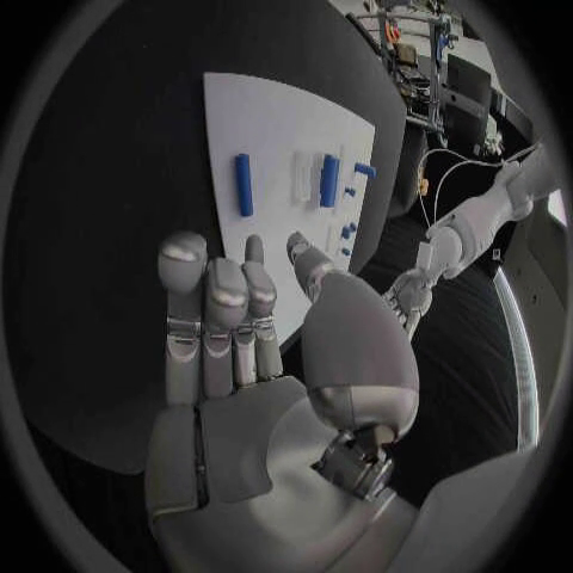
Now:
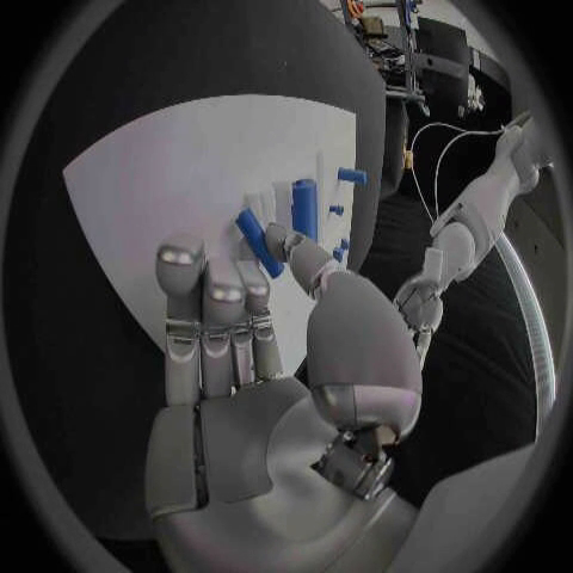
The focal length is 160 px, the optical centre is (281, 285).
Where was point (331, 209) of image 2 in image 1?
[346, 190]
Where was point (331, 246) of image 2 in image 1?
[342, 222]
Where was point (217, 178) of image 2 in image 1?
[282, 131]
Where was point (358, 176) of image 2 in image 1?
[371, 170]
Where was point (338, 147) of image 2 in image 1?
[357, 146]
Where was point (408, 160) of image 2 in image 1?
[423, 188]
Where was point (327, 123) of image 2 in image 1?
[351, 126]
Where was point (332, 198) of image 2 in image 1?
[348, 182]
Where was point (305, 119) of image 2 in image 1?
[336, 118]
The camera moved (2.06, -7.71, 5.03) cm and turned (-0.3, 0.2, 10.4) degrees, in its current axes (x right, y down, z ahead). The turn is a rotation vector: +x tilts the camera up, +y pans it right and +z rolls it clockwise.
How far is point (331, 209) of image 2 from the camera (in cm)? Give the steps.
In image 1: (346, 190)
Lens distortion: too large to triangulate
Depth by eye ≈ 22.0 cm
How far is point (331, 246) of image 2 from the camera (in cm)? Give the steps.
In image 1: (342, 222)
Lens distortion: too large to triangulate
Depth by eye ≈ 27.6 cm
